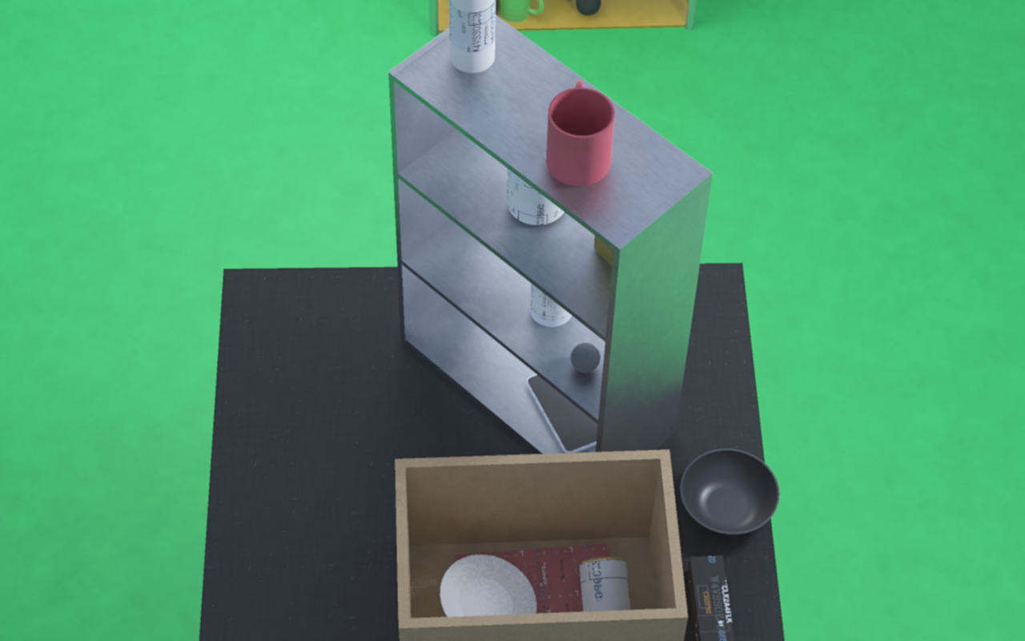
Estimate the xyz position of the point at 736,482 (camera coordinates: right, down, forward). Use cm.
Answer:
(33.3, 24.2, 317.9)

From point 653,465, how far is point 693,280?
0.873 feet

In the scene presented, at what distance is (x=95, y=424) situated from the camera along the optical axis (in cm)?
410.4

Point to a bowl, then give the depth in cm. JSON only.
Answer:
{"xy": [729, 491], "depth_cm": 317.2}

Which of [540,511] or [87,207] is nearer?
[540,511]

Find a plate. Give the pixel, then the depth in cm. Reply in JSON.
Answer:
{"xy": [486, 588], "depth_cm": 302.8}

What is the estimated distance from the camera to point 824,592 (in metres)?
3.916

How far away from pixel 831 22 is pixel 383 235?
1151mm

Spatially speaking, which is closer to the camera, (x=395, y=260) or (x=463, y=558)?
(x=463, y=558)

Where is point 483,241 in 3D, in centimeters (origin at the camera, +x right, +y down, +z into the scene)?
(-4.0, -10.8, 292.2)

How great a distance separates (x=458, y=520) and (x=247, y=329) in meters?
0.512

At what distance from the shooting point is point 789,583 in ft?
12.880

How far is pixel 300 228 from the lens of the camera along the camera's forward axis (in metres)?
4.388

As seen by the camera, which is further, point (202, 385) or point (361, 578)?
point (202, 385)

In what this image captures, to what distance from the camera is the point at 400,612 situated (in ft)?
9.203

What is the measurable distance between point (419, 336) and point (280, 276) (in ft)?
0.837

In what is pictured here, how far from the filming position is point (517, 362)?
10.805 ft

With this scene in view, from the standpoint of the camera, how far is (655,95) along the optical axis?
4615 millimetres

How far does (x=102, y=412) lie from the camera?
4.120 m
